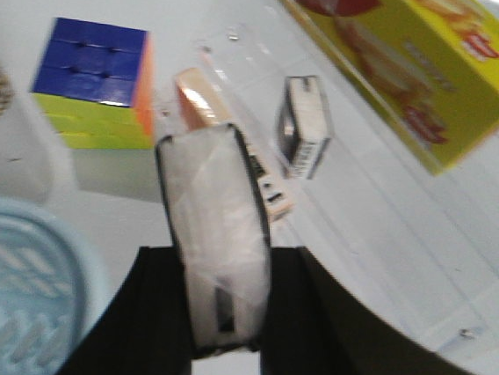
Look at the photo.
In the depth comparison of the yellow nabati box at (394, 41) and the tissue at (215, 225), the closer one is the tissue.
Tip to tip, the small pale packet at (303, 124) measures about 8.0cm.
Looking through the camera, the small pale packet at (303, 124) is about 30.8cm away.
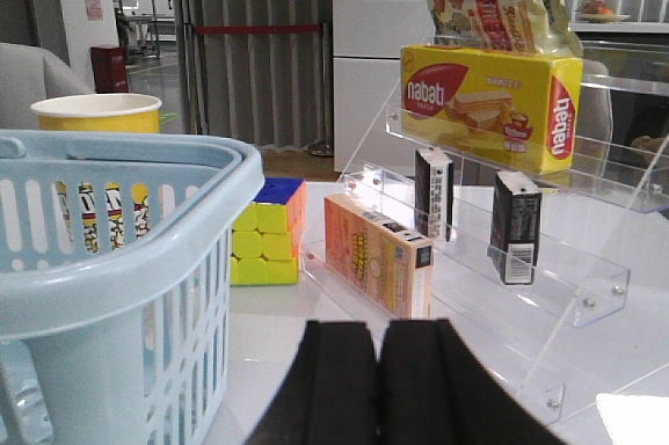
In the depth comparison of the tissue at (516, 225) and the orange box at (377, 254), the closer one is the tissue.
Looking through the camera, the nabati box at (493, 106) is about 48.5cm away.
